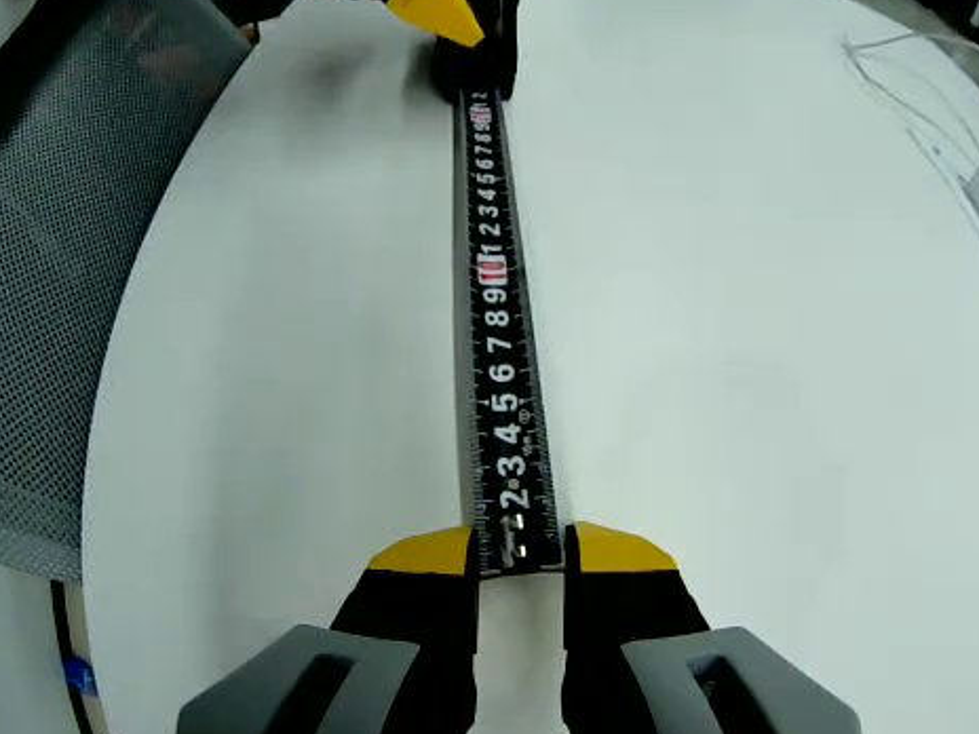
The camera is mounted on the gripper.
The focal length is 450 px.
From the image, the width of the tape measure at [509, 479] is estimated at 23 mm.
